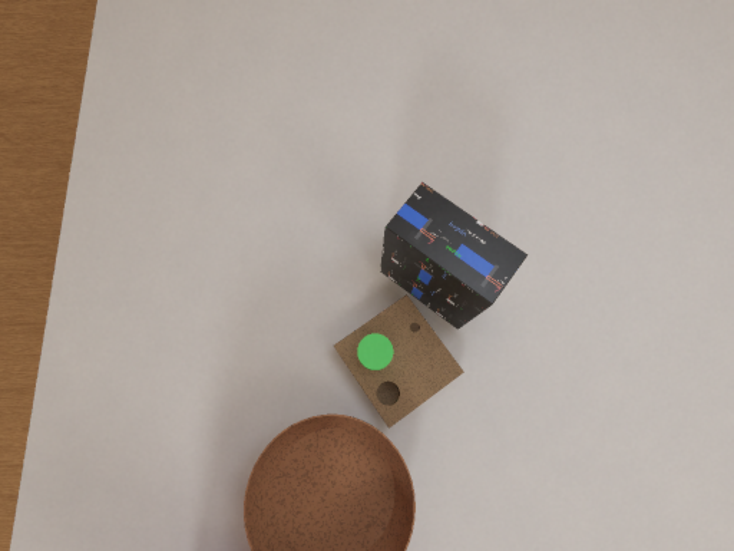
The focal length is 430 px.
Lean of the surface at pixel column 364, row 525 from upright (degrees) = 90
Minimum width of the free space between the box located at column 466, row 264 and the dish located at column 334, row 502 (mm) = 120
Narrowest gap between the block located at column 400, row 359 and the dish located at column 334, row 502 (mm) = 10
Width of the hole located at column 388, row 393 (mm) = 21
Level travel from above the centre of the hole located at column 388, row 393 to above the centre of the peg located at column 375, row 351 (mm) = 38
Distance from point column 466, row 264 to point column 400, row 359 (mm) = 127
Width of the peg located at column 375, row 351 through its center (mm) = 33
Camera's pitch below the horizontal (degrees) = 75
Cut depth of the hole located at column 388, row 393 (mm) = 18
